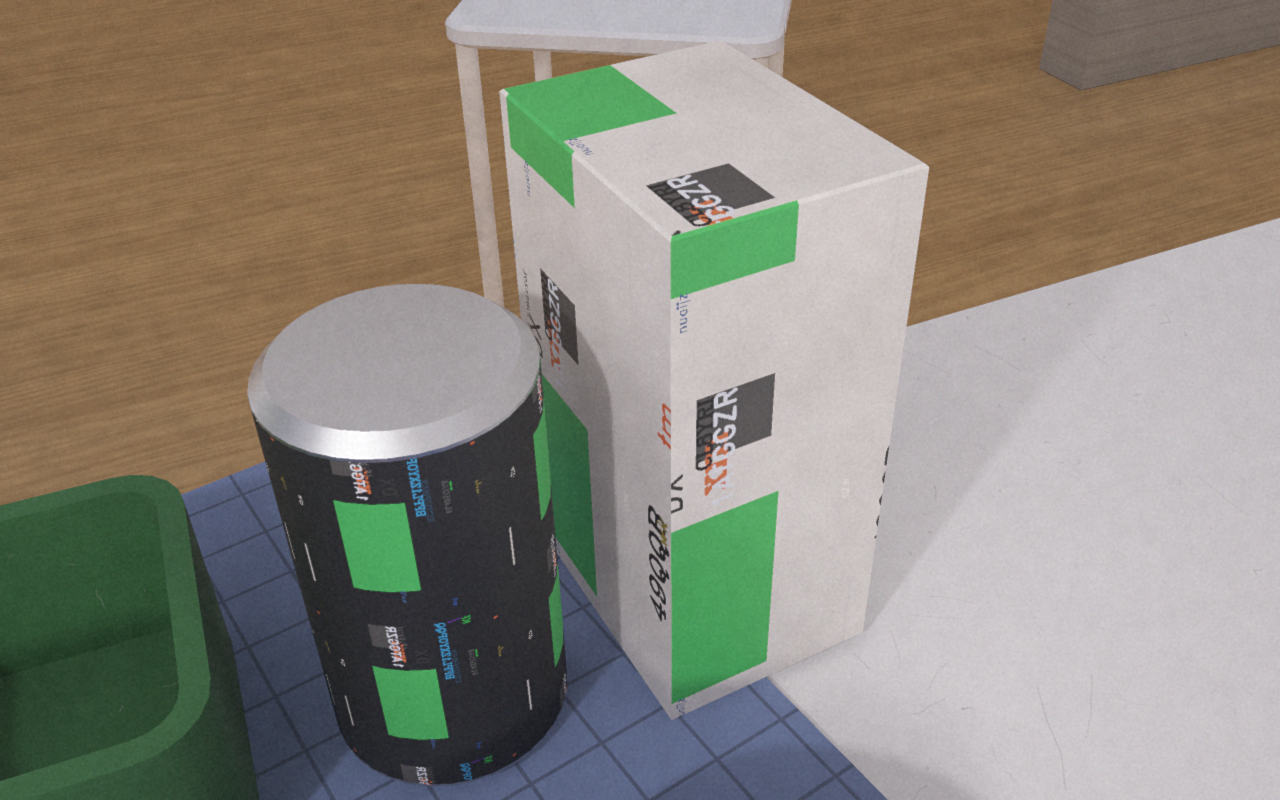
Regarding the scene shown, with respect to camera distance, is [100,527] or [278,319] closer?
[100,527]

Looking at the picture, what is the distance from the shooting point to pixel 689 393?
0.876 feet

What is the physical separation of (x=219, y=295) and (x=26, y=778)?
1.726 m

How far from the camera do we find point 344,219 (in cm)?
206.8

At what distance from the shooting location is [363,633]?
11.06 inches

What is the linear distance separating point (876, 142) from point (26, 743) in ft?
0.915

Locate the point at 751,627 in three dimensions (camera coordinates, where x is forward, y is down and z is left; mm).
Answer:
(329, 63, -31)

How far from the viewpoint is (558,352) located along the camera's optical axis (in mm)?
325

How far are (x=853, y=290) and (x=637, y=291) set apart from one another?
0.051 m

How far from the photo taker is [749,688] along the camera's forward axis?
1.129 feet

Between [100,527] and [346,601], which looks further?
[100,527]

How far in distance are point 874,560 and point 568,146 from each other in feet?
0.600

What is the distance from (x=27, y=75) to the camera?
2615 millimetres

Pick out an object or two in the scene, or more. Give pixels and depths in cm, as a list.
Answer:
- can (420, 524): 25.8 cm

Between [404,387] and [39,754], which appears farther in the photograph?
[39,754]

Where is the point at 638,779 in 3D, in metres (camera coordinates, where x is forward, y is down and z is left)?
(0.320, 0.102, 0.000)

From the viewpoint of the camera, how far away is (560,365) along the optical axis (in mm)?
326

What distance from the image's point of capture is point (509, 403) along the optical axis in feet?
0.847
